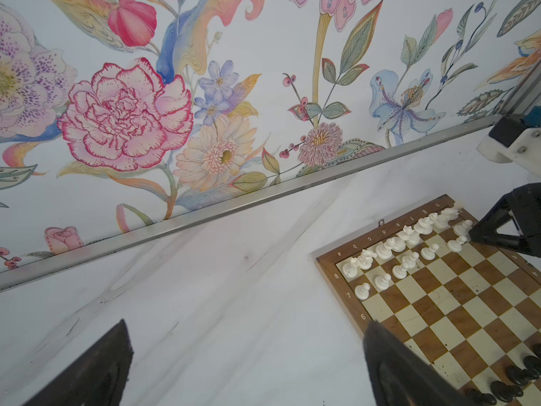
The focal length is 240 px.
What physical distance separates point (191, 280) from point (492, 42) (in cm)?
61.3

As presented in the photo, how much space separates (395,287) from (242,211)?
0.23 meters

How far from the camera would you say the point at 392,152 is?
50.5 cm

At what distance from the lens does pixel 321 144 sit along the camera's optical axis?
0.45 meters

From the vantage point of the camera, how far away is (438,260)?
1.114 ft

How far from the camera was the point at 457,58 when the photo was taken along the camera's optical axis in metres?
0.44

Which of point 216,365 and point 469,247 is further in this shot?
point 469,247

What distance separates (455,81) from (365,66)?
0.23 m

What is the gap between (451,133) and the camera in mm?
544

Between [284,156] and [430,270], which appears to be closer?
[430,270]

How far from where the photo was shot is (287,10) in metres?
0.28

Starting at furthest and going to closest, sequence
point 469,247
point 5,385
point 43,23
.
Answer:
point 469,247, point 5,385, point 43,23

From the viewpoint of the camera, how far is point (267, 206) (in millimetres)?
403

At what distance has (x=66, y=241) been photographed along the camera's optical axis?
35.4cm

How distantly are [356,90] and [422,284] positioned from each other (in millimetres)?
282

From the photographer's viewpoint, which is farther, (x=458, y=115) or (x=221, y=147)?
(x=458, y=115)

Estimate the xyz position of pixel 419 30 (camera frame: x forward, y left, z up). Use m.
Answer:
(0.373, -0.216, 0.237)

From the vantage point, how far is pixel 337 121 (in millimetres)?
430

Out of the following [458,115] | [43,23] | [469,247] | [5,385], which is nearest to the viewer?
[43,23]

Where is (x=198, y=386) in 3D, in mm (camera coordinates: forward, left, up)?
(260, 81, -188)

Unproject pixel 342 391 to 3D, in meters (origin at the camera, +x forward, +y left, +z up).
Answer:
(0.265, -0.074, -0.186)

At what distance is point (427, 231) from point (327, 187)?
152 millimetres

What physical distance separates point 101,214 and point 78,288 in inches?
4.01
